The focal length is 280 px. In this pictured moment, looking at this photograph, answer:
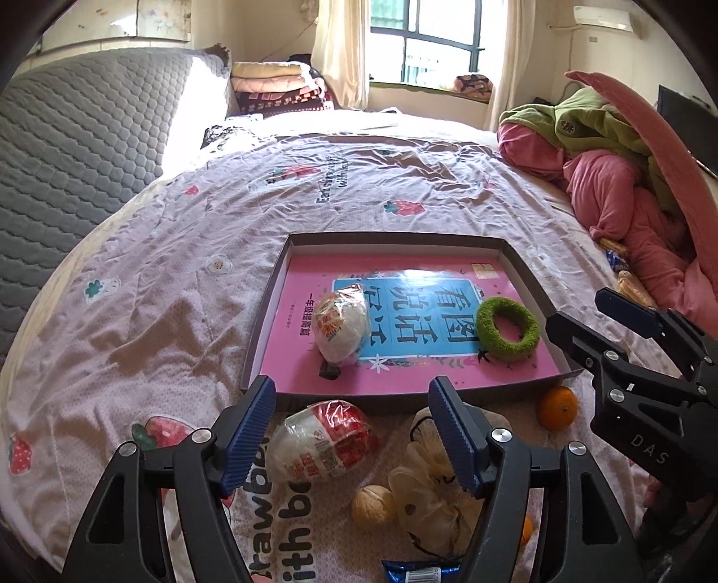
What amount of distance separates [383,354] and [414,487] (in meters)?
0.13

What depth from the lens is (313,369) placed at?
0.24 meters

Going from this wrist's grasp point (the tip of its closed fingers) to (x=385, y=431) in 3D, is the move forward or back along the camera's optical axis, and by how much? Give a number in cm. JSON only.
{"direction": "forward", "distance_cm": 6.5}

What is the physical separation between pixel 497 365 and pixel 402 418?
0.351 feet

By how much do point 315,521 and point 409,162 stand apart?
0.72 metres

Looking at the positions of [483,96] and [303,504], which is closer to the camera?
[303,504]

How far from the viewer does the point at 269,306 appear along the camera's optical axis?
27.2cm

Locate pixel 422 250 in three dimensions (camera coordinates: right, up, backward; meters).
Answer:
(0.091, 0.077, -0.358)

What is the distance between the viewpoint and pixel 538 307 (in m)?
0.27

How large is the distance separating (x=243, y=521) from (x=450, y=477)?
0.15 m

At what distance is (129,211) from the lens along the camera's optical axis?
48.0 cm

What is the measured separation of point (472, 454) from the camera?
6.8 centimetres

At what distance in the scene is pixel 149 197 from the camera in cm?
51.7

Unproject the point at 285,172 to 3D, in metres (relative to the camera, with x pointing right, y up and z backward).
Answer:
(-0.156, 0.301, -0.554)

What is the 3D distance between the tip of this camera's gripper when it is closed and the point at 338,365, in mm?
91

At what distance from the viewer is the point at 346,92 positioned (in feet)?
6.25

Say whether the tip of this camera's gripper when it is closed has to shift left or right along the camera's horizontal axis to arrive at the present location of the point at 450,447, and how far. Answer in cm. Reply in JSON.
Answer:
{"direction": "right", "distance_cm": 3.4}

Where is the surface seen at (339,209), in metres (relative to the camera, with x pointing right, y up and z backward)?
(-0.025, 0.166, -0.448)

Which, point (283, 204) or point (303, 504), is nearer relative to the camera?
point (303, 504)

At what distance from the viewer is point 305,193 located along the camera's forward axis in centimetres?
48.5

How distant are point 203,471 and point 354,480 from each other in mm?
142

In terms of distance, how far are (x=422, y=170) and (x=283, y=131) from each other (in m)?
0.65

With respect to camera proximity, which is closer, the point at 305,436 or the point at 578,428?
the point at 305,436

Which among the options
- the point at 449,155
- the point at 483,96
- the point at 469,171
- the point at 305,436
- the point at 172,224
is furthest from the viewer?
the point at 483,96

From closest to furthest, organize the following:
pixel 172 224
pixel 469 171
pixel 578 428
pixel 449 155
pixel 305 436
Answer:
pixel 305 436
pixel 578 428
pixel 172 224
pixel 469 171
pixel 449 155

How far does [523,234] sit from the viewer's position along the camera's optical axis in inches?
16.64

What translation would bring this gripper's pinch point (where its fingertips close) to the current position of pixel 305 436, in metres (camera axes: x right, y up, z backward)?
(-0.029, -0.041, -0.018)
